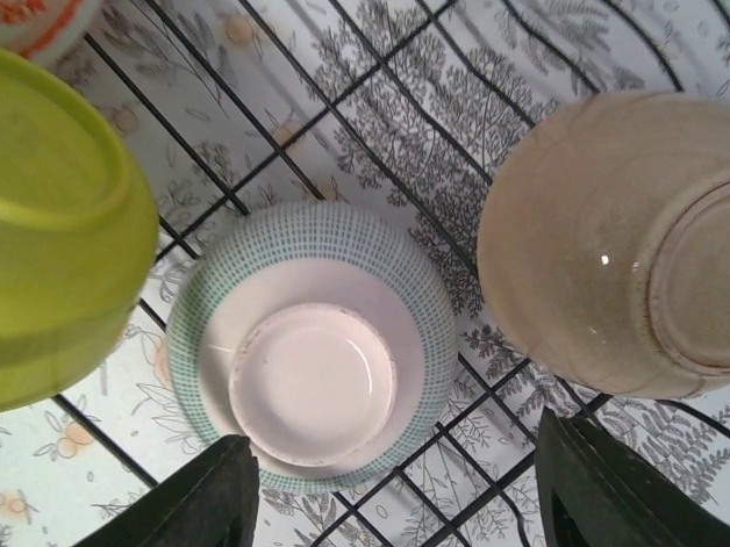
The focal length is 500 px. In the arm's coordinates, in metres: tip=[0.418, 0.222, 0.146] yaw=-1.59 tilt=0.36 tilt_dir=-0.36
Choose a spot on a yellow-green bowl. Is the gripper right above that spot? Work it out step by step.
Yellow-green bowl: pixel (24, 211)
Where the gripper would land: (375, 382)
Gap right in the picture ≈ -0.083 m
Gap up in the picture ≈ 0.049 m
Picture right, in the arm's axes = (cos(yaw), sin(yaw)) = (cos(-1.59), sin(-1.59)) = (-0.019, -1.000)
Picture up, in the arm's axes = (-sin(yaw), cos(yaw)) = (1.000, -0.019)
Move = gap right × picture right + gap up × picture up = -0.083 × (-0.019, -1.000) + 0.049 × (1.000, -0.019) = (0.051, 0.082) m
New position = tip + move = (0.418, 0.222) + (0.051, 0.082) = (0.469, 0.304) m
Distance to move = √(0.051² + 0.082²) = 0.097 m
Lined up (within 0.02 m)? 0.097 ≥ 0.02, so no
